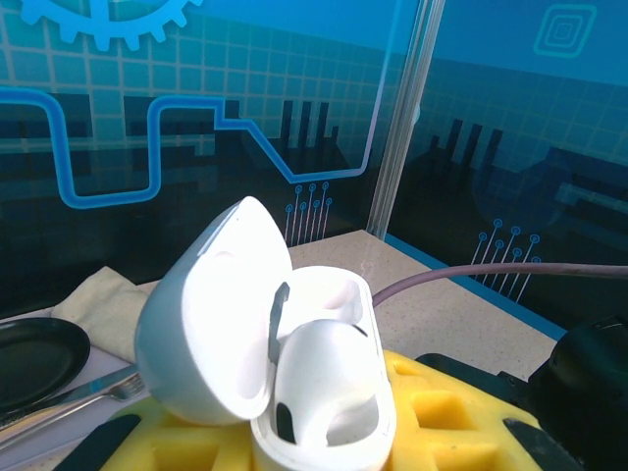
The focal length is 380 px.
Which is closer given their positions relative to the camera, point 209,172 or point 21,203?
point 21,203

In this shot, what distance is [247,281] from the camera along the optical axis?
2.88 inches

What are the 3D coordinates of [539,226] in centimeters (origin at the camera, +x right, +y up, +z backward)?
(41.7, 1.6, -70.1)

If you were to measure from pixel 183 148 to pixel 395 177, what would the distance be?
510mm

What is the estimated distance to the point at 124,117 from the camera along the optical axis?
508 millimetres

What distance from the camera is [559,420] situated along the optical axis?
18.4 cm

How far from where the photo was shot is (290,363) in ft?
0.21

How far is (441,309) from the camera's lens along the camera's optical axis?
680mm

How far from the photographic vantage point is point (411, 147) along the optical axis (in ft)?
2.87

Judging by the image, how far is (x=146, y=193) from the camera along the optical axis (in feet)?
1.87

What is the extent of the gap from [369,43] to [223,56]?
31.5 centimetres

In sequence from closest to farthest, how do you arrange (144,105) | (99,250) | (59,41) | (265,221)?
(265,221), (59,41), (144,105), (99,250)

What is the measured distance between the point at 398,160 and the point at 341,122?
0.630 feet

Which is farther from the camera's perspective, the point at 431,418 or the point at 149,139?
the point at 149,139

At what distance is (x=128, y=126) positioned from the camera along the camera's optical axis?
1.690 feet

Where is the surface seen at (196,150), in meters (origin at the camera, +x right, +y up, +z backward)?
(-0.183, 0.131, -0.595)

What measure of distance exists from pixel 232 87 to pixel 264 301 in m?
0.58
